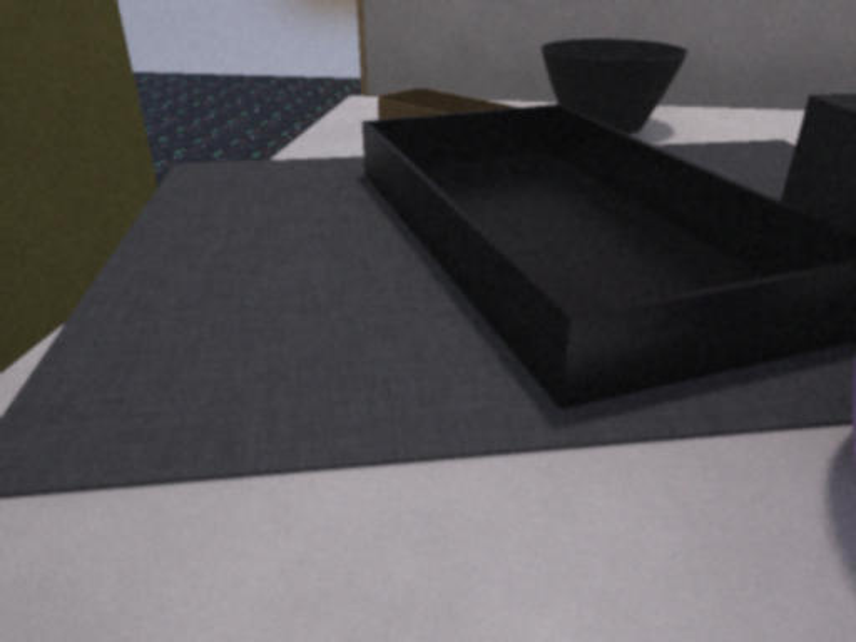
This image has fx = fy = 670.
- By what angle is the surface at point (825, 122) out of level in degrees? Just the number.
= 90
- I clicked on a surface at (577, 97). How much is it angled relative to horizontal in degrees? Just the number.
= 66
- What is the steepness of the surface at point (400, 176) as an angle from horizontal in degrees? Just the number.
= 90
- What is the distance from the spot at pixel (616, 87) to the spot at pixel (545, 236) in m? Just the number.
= 0.249
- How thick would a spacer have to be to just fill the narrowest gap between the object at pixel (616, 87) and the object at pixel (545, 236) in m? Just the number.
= 0.061
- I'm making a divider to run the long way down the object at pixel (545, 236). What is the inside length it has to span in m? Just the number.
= 0.302
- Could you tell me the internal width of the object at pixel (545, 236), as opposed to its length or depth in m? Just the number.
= 0.156
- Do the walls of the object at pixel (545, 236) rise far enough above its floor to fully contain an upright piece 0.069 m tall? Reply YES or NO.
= NO
